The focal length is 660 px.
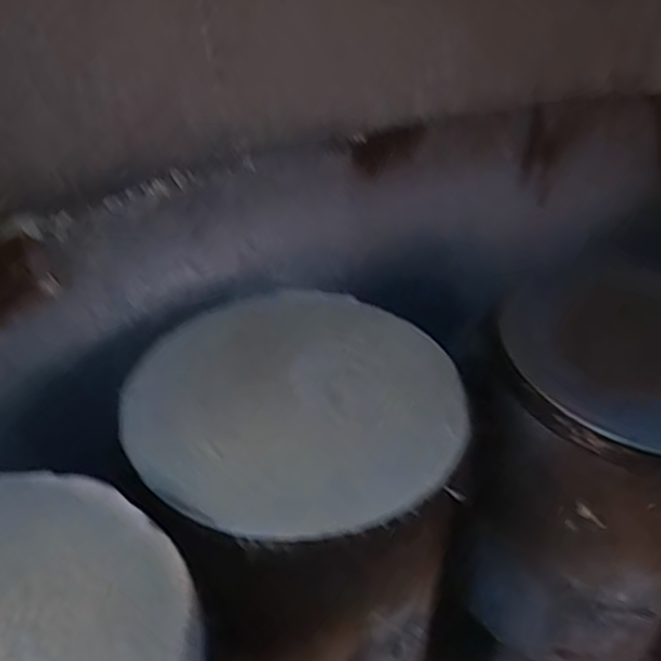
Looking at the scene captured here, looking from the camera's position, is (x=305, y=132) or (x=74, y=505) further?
(x=305, y=132)

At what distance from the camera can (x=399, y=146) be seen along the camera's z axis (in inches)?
43.17

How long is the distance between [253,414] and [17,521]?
0.240 m

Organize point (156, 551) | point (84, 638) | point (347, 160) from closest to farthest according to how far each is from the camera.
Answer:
point (84, 638) → point (156, 551) → point (347, 160)

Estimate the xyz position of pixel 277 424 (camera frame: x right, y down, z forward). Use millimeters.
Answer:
(-55, 99, 687)

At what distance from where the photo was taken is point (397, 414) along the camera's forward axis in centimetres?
71.0

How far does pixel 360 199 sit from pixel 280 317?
0.352 m

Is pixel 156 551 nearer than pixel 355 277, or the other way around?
pixel 156 551

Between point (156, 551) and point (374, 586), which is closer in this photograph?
point (156, 551)

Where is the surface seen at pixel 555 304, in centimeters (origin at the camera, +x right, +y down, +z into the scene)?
(38.5, -4.4, 112.4)

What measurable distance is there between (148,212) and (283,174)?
250 millimetres

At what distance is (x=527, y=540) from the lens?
876 mm

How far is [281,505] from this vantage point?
0.616 meters

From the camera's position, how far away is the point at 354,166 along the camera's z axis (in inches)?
41.95

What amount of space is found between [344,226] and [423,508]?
567mm

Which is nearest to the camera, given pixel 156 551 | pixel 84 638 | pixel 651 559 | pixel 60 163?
pixel 84 638

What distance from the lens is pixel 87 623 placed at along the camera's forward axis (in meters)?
0.493

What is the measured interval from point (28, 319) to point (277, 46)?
0.540 meters

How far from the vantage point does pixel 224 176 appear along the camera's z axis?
0.938m

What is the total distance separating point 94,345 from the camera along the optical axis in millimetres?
880

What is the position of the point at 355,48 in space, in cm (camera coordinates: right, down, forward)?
(4.1, -47.3, 110.2)

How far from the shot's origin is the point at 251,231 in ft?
3.321

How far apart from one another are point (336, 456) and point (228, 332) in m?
0.213
